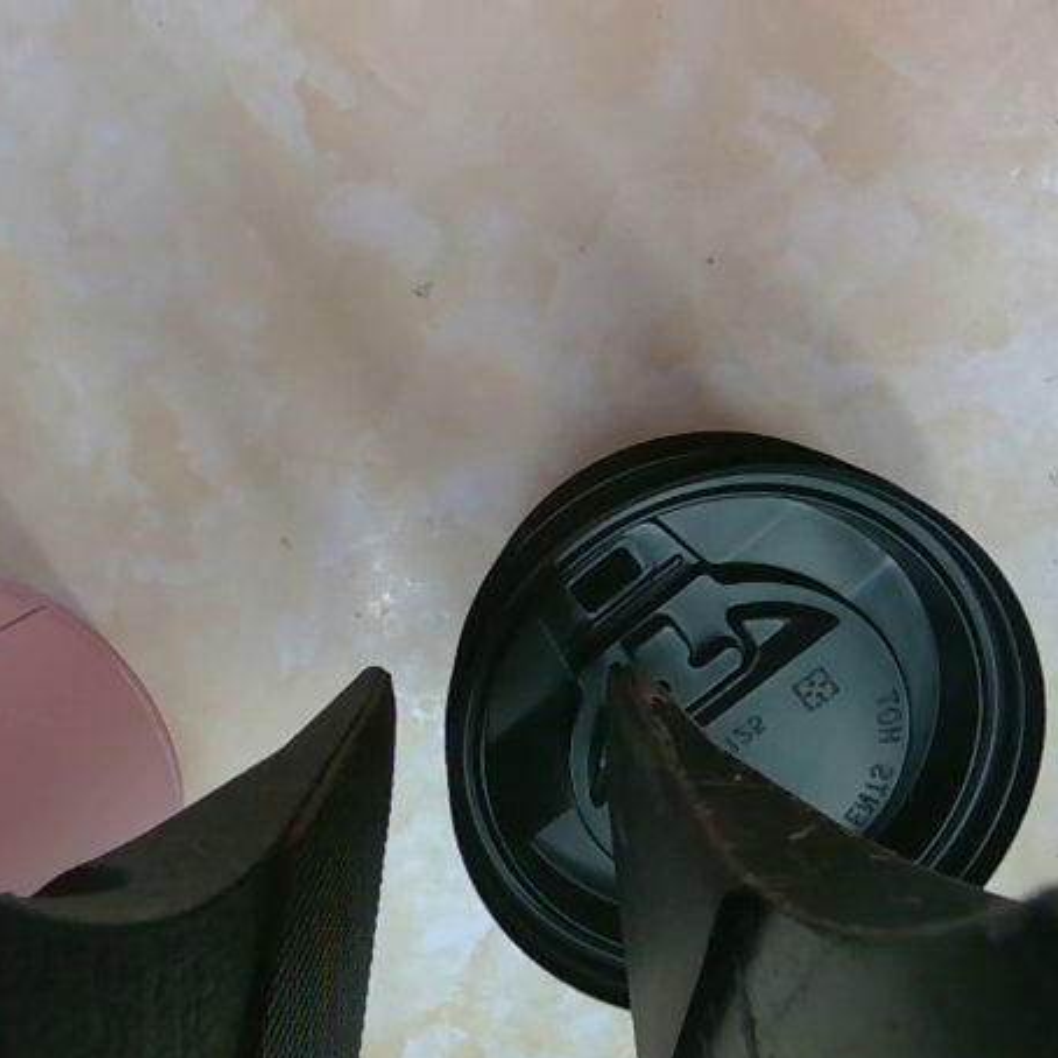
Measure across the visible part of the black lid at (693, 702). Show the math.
Physical size ≈ 9.1 cm
Opposite edges: (451, 786), (1011, 594)
Size in pixels = √((1011 − 451)² + (786 − 594)²) = 592 px
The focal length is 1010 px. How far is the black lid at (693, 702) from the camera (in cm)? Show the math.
Distance from the camera = focal length × physical size ÷ size in pixels = 1010 × 9.1 ÷ 592 = 15.5 cm
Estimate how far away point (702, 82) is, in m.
0.183
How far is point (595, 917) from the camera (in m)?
0.169
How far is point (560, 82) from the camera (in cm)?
18.8
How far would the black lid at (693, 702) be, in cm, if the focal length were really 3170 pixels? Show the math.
Distance from the camera = focal length × physical size ÷ size in pixels = 3170 × 9.1 ÷ 592 = 48.7 cm
